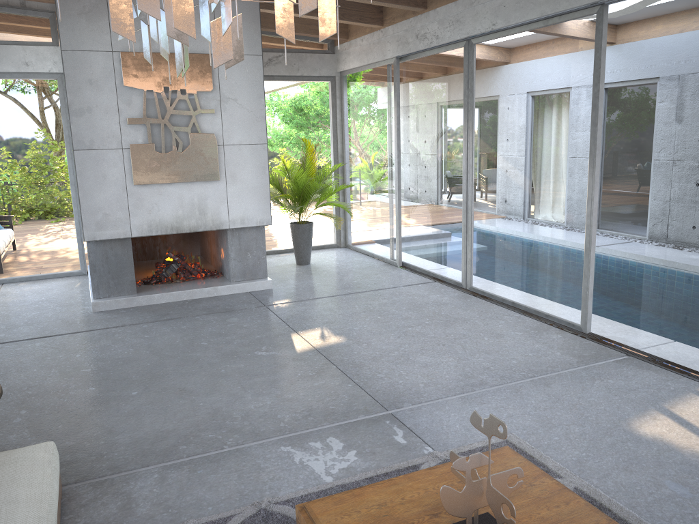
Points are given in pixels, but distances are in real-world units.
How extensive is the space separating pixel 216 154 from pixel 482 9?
10.3 feet

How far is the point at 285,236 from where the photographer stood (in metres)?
9.50

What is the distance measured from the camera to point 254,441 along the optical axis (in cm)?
364

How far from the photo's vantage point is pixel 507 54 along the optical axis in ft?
19.3

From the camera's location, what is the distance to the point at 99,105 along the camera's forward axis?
6172mm

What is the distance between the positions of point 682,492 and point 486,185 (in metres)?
3.96

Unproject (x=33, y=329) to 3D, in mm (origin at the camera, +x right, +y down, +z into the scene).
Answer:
(-3097, 666, 5938)

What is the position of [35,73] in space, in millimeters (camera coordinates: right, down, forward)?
(-3994, -2403, 7708)

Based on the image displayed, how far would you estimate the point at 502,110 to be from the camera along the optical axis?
606 centimetres

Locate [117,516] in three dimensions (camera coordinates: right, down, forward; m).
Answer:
(-1.12, 1.23, 2.94)

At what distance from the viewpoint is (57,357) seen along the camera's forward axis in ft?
16.9

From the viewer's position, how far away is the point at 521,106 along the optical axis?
5.80m

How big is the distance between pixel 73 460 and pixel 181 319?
2.73 meters

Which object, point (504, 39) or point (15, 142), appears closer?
point (504, 39)

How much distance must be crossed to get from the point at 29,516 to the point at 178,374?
2.24m

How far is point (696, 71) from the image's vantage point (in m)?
8.49

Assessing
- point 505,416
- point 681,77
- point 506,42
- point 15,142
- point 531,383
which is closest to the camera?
point 505,416

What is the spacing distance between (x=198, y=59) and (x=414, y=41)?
252cm

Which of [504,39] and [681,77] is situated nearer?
[504,39]

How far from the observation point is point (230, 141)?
6771 mm

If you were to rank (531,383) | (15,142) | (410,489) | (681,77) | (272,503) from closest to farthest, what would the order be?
1. (410,489)
2. (272,503)
3. (531,383)
4. (15,142)
5. (681,77)

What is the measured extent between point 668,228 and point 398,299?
5057mm

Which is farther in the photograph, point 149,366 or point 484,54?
point 484,54
